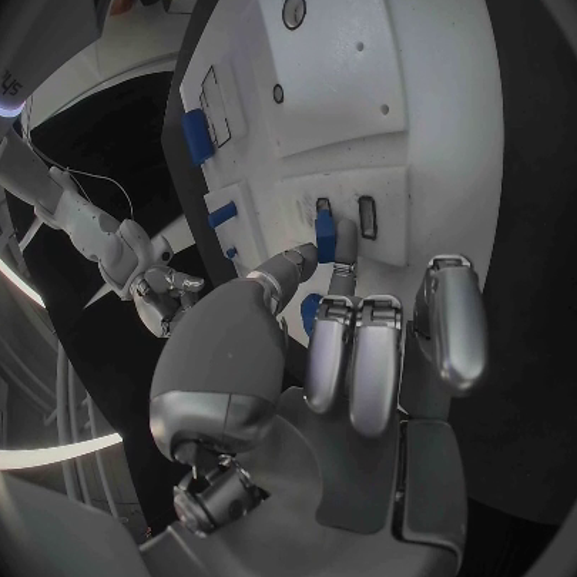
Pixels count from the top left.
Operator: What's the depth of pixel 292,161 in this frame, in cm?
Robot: Roughly 15.0 cm
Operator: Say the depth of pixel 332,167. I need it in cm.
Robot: Roughly 12.5 cm
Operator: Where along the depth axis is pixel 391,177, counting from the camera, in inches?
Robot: Roughly 3.6 in
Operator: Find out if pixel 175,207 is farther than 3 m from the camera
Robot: Nope
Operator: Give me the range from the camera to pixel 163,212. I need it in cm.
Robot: Roughly 121.6 cm
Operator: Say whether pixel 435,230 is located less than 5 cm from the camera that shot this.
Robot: Nope
